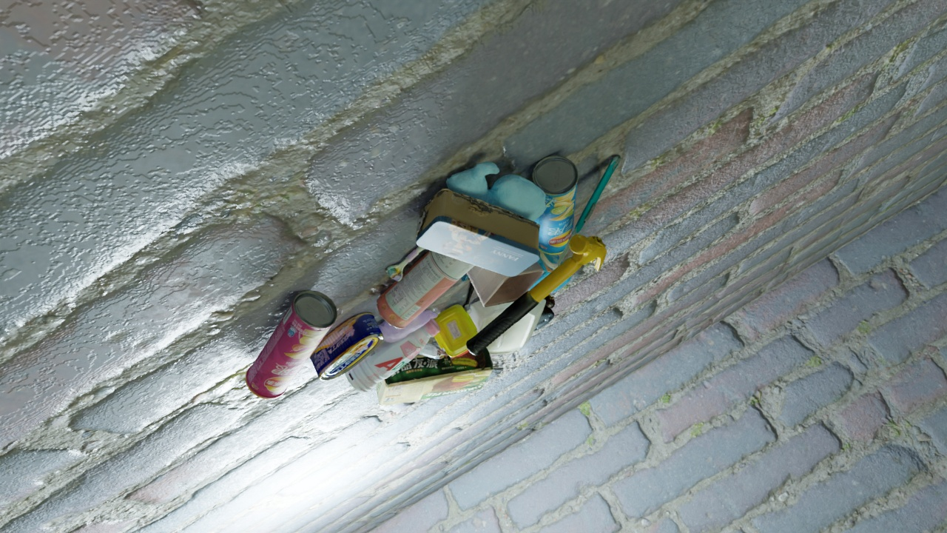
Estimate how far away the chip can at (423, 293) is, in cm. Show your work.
Opposite edges: (386, 321), (452, 257)
Physical size across the view ≈ 14.7 cm
Size in the image = √((452 − 386)² + (321 − 257)²) = 92 px
Focal length ≈ 680 px
Depth = focal length × physical size ÷ size in the image = 680 × 14.7 ÷ 92 = 108.7 cm
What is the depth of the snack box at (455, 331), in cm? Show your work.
Opposite edges: (441, 311), (467, 353)
Physical size across the view ≈ 9.7 cm
Size in the image = √((467 − 441)² + (353 − 311)²) = 49 px
Depth = focal length × physical size ÷ size in the image = 680 × 9.7 ÷ 49 = 134.6 cm
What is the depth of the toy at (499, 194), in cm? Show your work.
Opposite edges: (450, 176), (545, 211)
Physical size across the view ≈ 14.7 cm
Size in the image = √((545 − 450)² + (211 − 176)²) = 101 px
Depth = focal length × physical size ÷ size in the image = 680 × 14.7 ÷ 101 = 99.0 cm
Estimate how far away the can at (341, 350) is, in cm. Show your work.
Opposite edges: (315, 370), (377, 321)
Physical size across the view ≈ 13.8 cm
Size in the image = √((377 − 315)² + (370 − 321)²) = 79 px
Depth = focal length × physical size ÷ size in the image = 680 × 13.8 ÷ 79 = 118.8 cm
